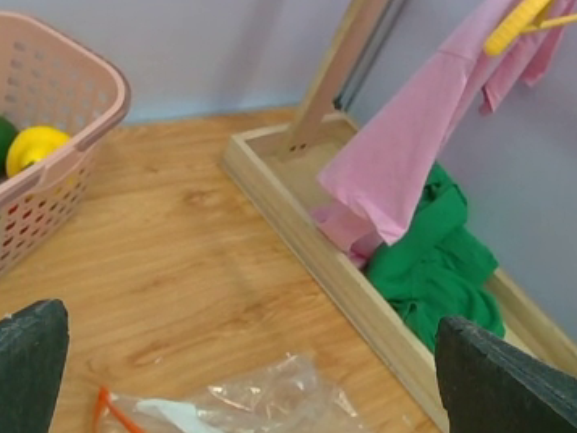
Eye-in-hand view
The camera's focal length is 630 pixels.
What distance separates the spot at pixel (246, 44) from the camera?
That's 943 mm.

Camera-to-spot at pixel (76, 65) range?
It's about 672 mm away.

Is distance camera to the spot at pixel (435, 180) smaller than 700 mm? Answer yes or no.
No.

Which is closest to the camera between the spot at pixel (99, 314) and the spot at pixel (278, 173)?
Going with the spot at pixel (99, 314).

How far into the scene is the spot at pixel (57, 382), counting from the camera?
About 140 mm.

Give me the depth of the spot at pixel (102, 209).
The camera is 758 mm from the spot at pixel (102, 209).

